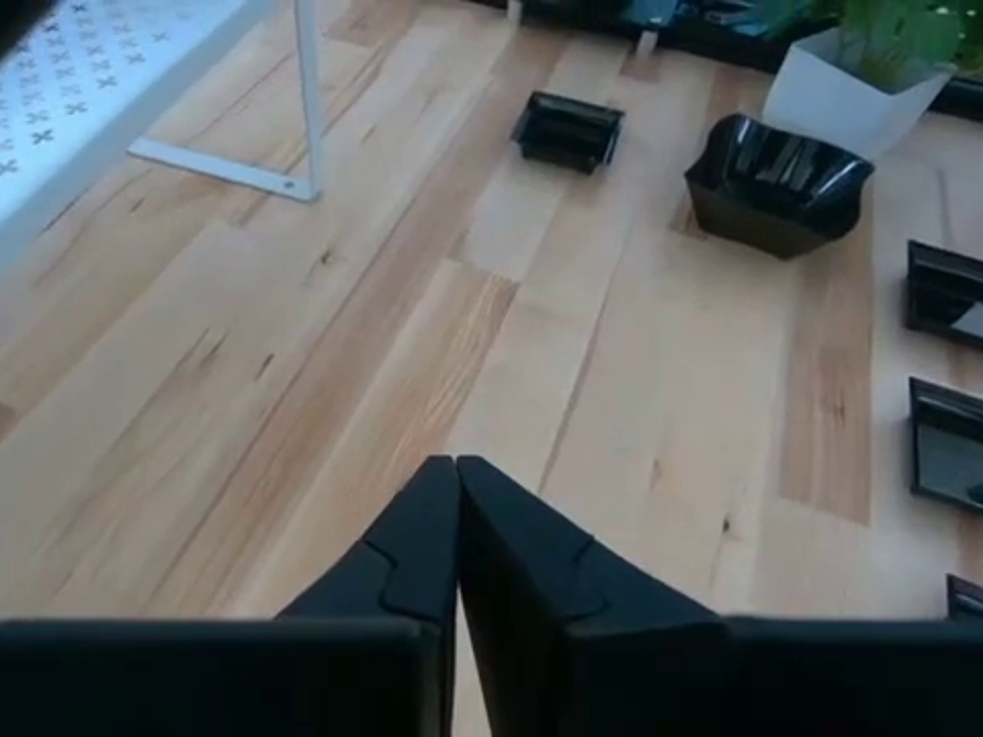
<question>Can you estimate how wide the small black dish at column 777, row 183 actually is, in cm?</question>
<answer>Something like 9.0 cm.</answer>
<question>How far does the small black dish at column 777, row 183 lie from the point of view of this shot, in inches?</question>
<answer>It's roughly 15.2 in from the lens.</answer>
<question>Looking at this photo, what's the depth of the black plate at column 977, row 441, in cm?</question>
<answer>Roughly 30.0 cm from the viewpoint.</answer>
